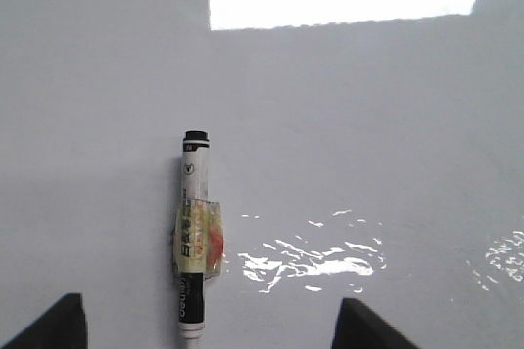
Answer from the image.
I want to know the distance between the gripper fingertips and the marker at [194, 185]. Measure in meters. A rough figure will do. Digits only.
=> 0.16
